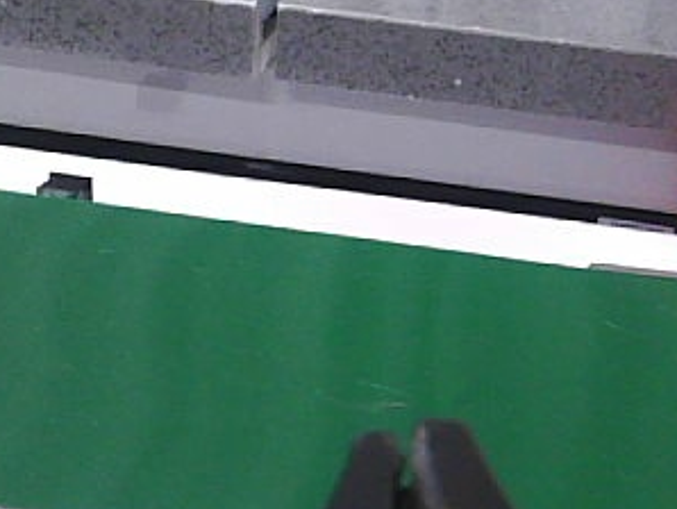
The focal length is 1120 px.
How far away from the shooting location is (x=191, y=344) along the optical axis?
0.33m

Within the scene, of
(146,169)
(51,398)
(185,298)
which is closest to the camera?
(51,398)

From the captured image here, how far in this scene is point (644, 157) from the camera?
1.788ft

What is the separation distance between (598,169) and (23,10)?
294 millimetres

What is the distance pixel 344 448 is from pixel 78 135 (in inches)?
14.02

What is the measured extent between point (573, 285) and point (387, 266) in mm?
62

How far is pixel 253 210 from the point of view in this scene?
0.55 meters

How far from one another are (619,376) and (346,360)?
0.264ft

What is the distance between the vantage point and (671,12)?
56.6cm

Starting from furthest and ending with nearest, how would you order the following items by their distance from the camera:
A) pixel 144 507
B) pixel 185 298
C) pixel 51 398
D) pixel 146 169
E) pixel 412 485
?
1. pixel 146 169
2. pixel 185 298
3. pixel 51 398
4. pixel 144 507
5. pixel 412 485

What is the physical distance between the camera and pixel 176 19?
21.22 inches

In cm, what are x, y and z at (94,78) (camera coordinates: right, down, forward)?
(-12.4, -9.0, 57.6)

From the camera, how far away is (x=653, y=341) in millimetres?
344

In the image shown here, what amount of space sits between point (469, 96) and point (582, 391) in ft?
0.80

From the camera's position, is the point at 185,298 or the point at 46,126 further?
the point at 46,126

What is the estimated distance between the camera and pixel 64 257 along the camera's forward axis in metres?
0.36

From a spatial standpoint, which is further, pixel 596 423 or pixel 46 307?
pixel 46 307

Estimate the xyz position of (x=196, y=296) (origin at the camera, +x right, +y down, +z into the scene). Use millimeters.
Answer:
(-44, 13, 348)

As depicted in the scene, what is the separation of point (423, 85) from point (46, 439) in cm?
30.1

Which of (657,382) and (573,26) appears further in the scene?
(573,26)

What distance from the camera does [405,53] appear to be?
529mm

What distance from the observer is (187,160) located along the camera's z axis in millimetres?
593

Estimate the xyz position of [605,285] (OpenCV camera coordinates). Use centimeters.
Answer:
(8.9, 1.0, 37.1)
